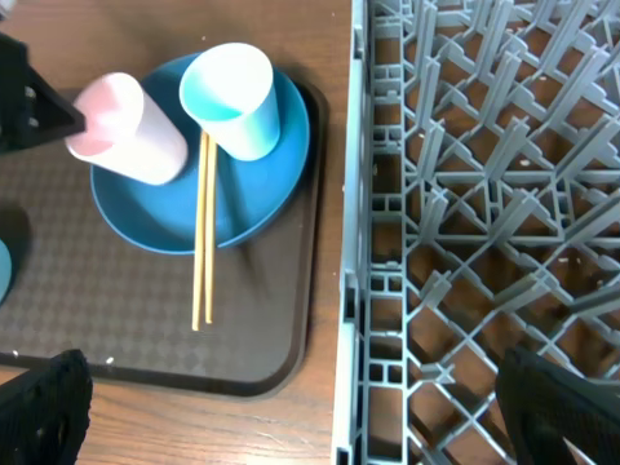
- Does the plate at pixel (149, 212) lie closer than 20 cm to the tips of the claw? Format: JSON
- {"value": false}
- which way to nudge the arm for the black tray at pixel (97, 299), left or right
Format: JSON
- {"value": "left"}
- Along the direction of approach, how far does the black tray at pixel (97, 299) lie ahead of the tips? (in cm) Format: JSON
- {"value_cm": 25.3}
